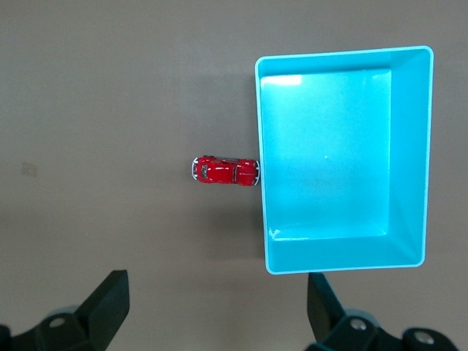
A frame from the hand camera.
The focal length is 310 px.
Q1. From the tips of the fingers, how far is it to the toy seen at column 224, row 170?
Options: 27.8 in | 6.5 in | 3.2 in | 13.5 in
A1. 13.5 in

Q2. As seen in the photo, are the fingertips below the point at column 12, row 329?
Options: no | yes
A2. no

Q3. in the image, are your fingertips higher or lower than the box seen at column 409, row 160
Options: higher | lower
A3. lower

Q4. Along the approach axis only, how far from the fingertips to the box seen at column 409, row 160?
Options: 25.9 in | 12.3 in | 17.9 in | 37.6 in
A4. 12.3 in

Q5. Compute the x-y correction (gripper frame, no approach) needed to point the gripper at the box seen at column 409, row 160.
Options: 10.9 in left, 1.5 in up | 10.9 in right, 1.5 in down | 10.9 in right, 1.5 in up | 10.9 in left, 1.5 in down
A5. 10.9 in right, 1.5 in up

